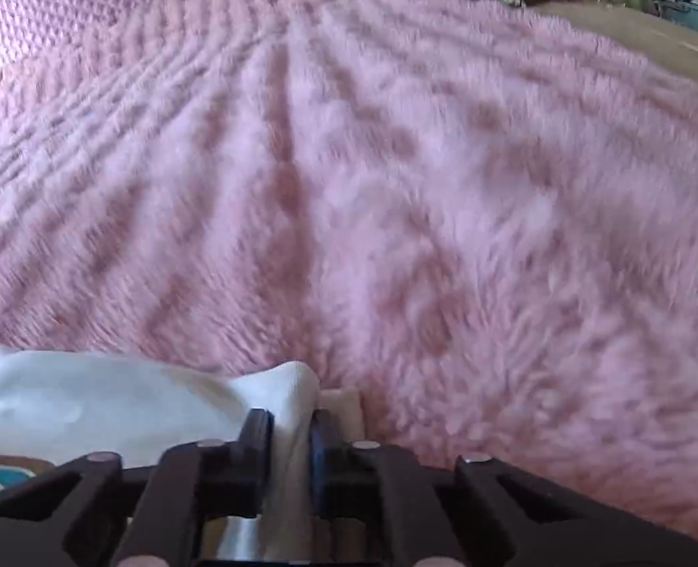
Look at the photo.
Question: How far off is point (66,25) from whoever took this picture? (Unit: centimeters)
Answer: 147.2 centimeters

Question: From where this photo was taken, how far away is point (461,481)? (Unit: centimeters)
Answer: 8.3 centimeters

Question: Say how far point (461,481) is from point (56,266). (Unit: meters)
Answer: 0.326 meters

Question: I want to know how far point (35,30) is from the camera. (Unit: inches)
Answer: 57.2 inches

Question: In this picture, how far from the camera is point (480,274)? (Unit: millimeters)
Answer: 175 millimeters

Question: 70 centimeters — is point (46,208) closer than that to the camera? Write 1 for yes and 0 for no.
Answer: 1

